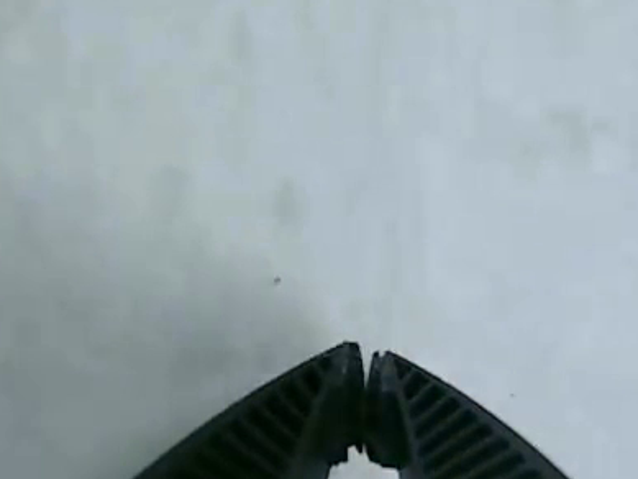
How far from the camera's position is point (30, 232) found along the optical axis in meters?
0.14

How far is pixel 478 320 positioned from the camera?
16.3 centimetres

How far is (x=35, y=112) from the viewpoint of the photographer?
14.2 centimetres

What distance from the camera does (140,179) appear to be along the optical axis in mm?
146

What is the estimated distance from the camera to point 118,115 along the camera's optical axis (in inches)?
5.72

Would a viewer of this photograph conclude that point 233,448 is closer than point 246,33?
Yes

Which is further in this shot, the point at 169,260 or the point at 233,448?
the point at 169,260

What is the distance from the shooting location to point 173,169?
14.8cm

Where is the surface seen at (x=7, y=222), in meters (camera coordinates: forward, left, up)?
(0.141, 0.057, 0.003)

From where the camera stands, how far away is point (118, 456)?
146 mm

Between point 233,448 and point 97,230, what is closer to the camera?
point 233,448

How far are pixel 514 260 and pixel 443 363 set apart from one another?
28 millimetres

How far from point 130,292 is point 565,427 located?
0.331 ft

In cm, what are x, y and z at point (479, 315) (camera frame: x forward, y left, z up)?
(16.3, -3.6, -1.7)

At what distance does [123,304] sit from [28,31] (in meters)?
0.05

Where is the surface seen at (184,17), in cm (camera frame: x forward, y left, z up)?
(14.8, 2.6, 4.3)

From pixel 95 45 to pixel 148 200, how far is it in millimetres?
31

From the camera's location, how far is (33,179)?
14.2 cm

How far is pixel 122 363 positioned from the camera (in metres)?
0.15

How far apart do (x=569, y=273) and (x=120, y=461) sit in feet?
0.34

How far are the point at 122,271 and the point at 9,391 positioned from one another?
29 mm
